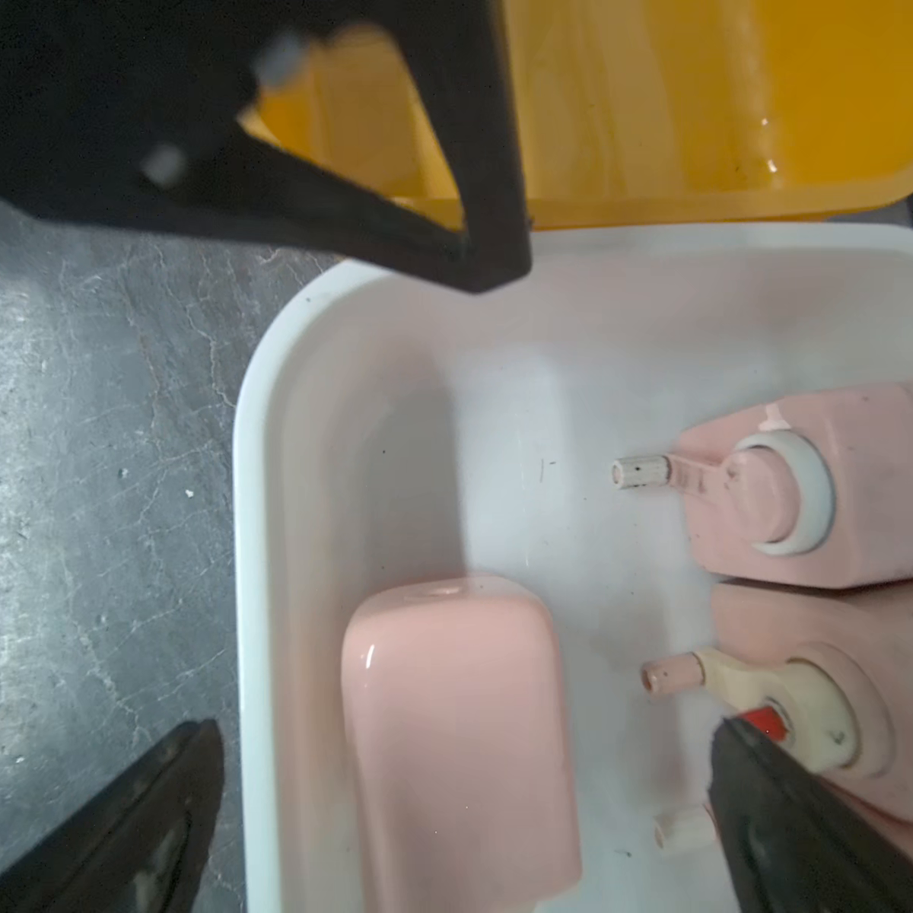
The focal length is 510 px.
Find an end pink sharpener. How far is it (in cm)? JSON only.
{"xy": [452, 657], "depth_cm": 11.9}
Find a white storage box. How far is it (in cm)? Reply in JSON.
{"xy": [437, 416], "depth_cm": 20.4}
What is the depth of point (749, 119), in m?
0.239
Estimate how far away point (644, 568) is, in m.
0.207
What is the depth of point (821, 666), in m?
0.143
